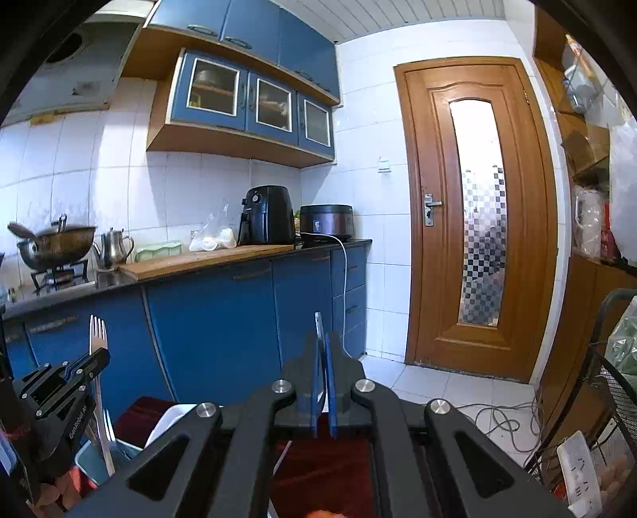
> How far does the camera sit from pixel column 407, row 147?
120.1 cm
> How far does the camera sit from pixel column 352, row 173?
144.8 cm
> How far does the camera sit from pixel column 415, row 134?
115.4 cm
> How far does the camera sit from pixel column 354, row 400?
7.6 cm
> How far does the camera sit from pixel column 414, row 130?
115.2 cm
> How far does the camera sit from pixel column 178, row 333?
59.8 cm
